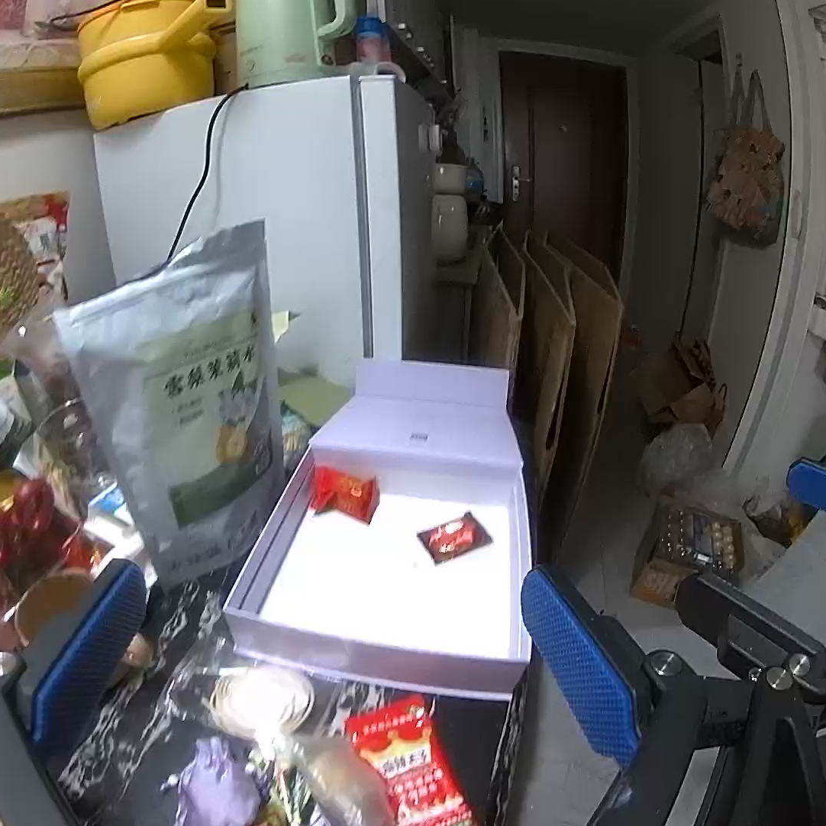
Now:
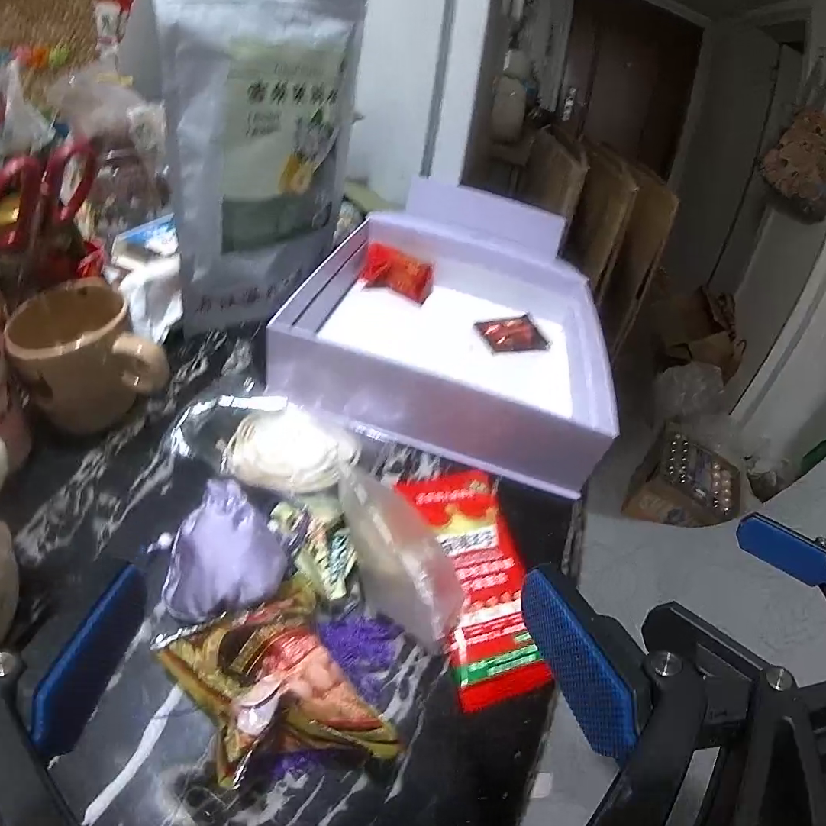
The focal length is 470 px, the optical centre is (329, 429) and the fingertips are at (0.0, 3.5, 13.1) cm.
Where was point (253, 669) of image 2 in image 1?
out of view
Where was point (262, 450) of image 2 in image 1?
[235, 706]
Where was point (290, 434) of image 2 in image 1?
[255, 693]
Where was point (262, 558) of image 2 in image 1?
[240, 801]
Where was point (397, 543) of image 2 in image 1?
[331, 790]
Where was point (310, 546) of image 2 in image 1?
[276, 786]
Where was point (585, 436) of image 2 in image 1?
[501, 665]
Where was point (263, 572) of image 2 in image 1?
[242, 810]
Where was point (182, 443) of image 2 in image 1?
[173, 706]
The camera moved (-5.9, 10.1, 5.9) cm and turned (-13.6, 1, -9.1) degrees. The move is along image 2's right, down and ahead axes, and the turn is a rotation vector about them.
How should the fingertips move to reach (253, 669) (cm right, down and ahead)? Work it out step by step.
Same point in image 1: out of view, so can't triangulate
Estimated depth ≈ 15.7 cm
Right of the camera ≈ -2.8 cm
Down from the camera ≈ 8.9 cm
From the fingertips = (right, down, depth) - fingertips = (-2.8, 8.9, 15.7) - (0.0, 3.5, 13.1) = (-2.8, 5.4, 2.6) cm
Is that point where the fingertips would close? no
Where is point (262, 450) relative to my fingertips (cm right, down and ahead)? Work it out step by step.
Same point in image 1: (235, 706)
Lens distortion: too large to triangulate
Estimated depth ≈ 25.7 cm
Right of the camera = (x - centre x) * depth / focal length = (262 - 329) * 25.7 / 470 = -3.7 cm
Down from the camera = (y - centre y) * depth / focal length = (450 - 429) * 25.7 / 470 = 1.1 cm
From the fingertips = (right, down, depth) - fingertips = (-3.7, 1.1, 25.7) - (0.0, 3.5, 13.1) = (-3.7, -2.4, 12.6) cm
Is that point where the fingertips would close? no
